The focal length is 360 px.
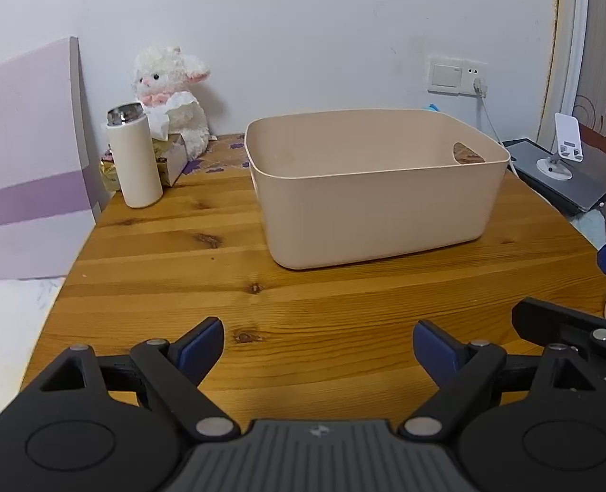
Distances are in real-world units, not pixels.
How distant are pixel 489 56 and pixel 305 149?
0.614m

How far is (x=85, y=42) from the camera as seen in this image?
1.895 ft

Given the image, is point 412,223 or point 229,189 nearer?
point 412,223

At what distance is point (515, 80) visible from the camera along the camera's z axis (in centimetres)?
75.7

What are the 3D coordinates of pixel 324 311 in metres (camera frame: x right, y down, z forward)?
(0.021, 0.065, 0.347)

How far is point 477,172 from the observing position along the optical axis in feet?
1.116

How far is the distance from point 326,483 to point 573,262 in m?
0.500

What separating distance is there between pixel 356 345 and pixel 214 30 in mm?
667

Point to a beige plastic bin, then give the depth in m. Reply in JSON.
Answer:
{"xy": [376, 209], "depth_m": 0.344}

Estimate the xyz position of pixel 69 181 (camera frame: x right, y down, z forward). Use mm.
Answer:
(-523, -140, 657)

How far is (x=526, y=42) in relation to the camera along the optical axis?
0.689 meters

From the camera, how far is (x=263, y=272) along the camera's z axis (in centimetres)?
39.5

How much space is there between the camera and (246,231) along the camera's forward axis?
1.513 feet

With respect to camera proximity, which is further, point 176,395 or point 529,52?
point 529,52

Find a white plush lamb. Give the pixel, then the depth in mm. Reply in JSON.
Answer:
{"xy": [174, 94], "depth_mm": 594}

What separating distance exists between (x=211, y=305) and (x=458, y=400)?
0.319m

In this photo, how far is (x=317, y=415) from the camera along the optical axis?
0.844 ft

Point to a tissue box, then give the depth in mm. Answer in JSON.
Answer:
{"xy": [172, 156], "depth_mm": 573}

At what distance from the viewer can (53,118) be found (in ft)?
1.948

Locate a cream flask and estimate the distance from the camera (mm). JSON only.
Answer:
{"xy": [134, 156], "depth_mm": 471}
